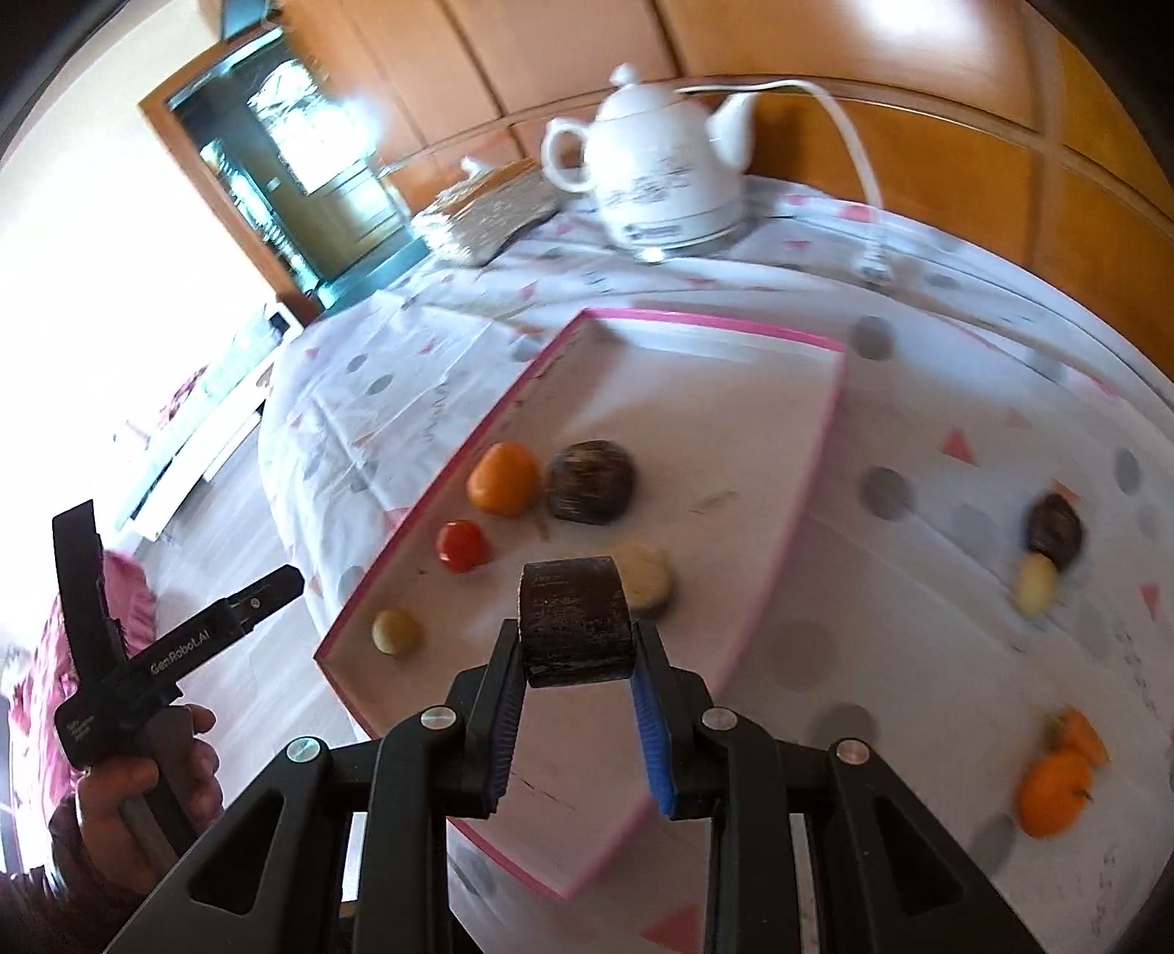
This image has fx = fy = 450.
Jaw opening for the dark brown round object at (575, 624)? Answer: 2.8 centimeters
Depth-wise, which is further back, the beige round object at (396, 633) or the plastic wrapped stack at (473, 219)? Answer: the plastic wrapped stack
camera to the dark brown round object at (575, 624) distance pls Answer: 11.0 centimeters
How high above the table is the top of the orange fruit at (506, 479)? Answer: 3.6 centimeters
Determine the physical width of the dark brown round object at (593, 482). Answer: 4.5 centimeters
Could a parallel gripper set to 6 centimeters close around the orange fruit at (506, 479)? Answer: yes
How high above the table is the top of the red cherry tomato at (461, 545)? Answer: 2.5 centimeters
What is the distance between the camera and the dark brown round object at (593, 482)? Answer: 21.9 centimeters
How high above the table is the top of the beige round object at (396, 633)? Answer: 2.4 centimeters
